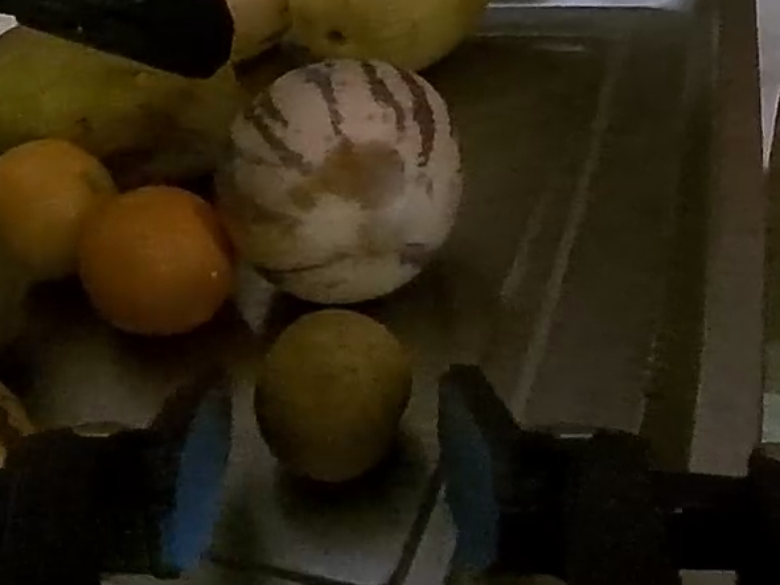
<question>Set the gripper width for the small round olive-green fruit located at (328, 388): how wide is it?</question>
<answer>2.6 centimeters</answer>
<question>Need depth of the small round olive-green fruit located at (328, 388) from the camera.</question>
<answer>15.9 centimeters</answer>
